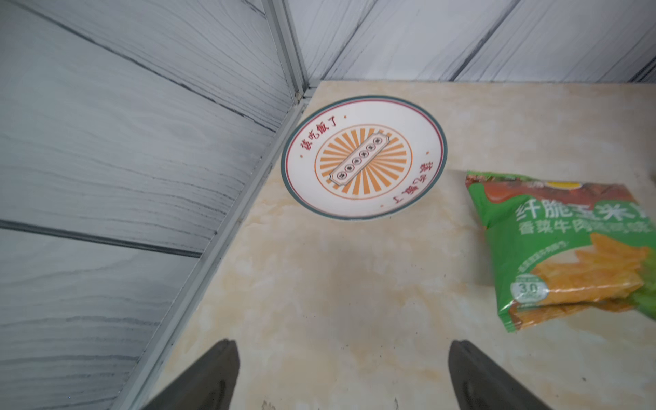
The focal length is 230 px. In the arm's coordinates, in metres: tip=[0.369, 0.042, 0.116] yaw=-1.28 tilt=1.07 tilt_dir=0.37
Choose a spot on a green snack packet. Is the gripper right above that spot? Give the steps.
Green snack packet: pixel (570, 235)
Going straight down, the gripper lands at: (354, 365)
Offset right in the picture ≈ 0.160 m
Offset up in the picture ≈ 0.069 m
Picture right, in the arm's axes = (cos(yaw), sin(yaw)) = (cos(-1.28), sin(-1.28)) = (0.287, -0.958)
Picture up, in the arm's axes = (-sin(yaw), cos(yaw)) = (0.958, 0.287)
Move = offset right · picture right + offset up · picture up = 0.160 · (0.287, -0.958) + 0.069 · (0.958, 0.287) = (0.112, -0.133) m
New position = tip + move = (0.369, 0.042) + (0.112, -0.133) = (0.481, -0.091) m
Length of the move = √(0.112² + (-0.133)²) = 0.174 m
Lined up (within 0.02 m)? 0.174 ≥ 0.02, so no
